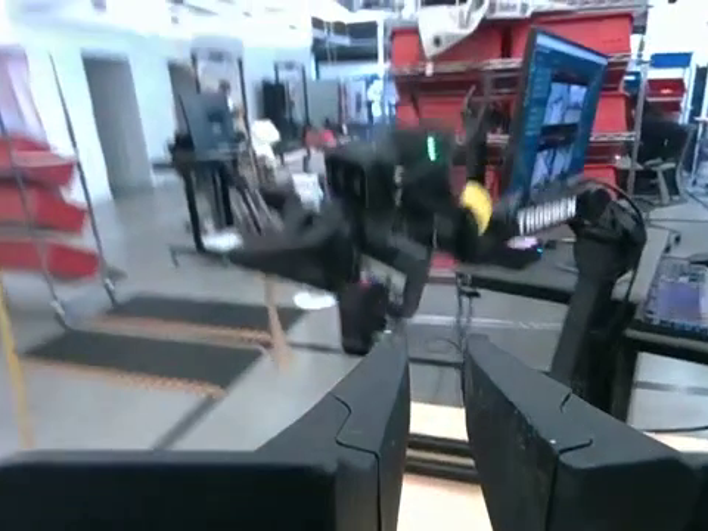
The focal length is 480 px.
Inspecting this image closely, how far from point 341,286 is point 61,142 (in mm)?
3471

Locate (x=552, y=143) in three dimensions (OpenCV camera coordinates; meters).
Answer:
(0.492, -0.302, 1.145)

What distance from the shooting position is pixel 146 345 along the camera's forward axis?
9.615 ft

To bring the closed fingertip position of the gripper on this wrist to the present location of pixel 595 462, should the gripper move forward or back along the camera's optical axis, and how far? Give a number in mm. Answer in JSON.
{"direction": "back", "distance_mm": 56}

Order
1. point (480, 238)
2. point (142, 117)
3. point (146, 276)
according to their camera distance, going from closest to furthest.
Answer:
point (480, 238) → point (146, 276) → point (142, 117)

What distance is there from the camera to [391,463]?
6.5 cm

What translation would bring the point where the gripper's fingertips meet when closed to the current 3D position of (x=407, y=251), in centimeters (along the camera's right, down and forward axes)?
(2.0, -3.0, 24.3)

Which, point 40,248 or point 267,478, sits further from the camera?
point 40,248

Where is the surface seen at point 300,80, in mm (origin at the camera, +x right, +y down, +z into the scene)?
(-558, -1957, 5131)

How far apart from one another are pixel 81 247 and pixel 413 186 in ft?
11.348

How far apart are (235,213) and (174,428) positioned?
2541mm

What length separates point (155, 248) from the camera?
4.641m

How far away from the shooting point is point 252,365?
2.646m

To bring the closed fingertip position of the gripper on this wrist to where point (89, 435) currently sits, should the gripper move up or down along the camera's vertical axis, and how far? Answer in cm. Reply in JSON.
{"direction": "down", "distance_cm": 73.0}

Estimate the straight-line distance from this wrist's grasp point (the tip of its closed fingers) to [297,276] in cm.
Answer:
25.8

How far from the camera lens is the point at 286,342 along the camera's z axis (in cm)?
284.9

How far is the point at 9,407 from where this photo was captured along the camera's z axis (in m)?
2.437

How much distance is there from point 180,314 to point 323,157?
123.71 inches

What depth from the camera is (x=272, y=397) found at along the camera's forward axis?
92.54 inches

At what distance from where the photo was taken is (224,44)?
5033 millimetres

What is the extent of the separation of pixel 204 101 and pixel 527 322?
9.680 ft

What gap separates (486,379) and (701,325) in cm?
106.2

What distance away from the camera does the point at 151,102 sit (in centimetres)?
508.3

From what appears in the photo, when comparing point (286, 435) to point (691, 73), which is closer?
point (286, 435)

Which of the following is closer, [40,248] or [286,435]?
[286,435]

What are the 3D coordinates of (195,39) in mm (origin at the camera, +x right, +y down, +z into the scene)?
(-1595, -2296, 5005)

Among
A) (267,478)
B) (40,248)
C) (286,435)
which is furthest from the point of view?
(40,248)
